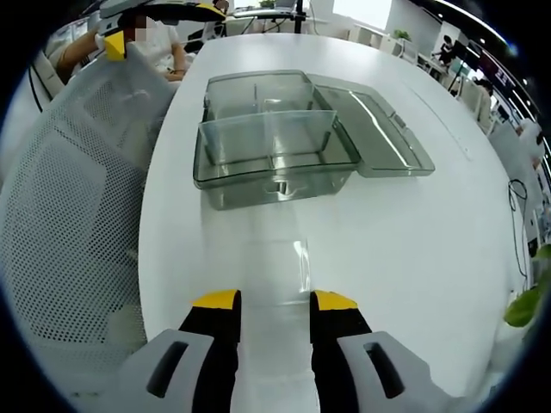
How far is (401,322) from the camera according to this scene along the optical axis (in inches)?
4.31

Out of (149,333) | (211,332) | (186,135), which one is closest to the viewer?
(211,332)

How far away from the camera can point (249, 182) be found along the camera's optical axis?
11.4 cm

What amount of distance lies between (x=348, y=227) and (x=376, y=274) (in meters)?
0.049

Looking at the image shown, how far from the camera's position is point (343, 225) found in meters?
0.148

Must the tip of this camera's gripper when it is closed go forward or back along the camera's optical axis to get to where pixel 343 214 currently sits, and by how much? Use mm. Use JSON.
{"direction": "forward", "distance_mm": 27}

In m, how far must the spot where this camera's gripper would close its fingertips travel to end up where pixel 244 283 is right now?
0.029

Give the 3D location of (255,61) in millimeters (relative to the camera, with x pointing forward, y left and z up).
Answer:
(300, 46, 329)

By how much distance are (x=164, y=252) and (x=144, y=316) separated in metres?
0.064

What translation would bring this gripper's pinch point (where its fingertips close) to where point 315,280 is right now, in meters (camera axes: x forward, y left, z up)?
(0.003, -0.026, 0.009)

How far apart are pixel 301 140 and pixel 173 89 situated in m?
0.287

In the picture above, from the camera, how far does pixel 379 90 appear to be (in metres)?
0.270

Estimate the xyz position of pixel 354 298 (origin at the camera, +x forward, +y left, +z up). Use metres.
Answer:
(0.122, -0.061, -0.069)

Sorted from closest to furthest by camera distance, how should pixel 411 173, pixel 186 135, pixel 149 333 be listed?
pixel 149 333, pixel 411 173, pixel 186 135

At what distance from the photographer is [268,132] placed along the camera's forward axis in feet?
0.472

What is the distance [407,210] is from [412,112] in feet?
0.855

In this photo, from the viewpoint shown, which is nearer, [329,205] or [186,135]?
[329,205]

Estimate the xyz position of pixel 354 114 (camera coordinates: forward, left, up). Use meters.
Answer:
(0.176, -0.091, 0.112)

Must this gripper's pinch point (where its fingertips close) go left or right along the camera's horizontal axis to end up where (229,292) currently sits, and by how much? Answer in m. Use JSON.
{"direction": "left", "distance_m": 0.032}

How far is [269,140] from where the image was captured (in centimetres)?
15.4

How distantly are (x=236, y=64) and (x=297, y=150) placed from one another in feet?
0.979

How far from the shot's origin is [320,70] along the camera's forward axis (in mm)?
285

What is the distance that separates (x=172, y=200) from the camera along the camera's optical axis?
0.153 metres

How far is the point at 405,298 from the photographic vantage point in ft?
0.389

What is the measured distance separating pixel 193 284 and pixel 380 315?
0.508 ft

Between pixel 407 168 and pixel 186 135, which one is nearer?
pixel 407 168
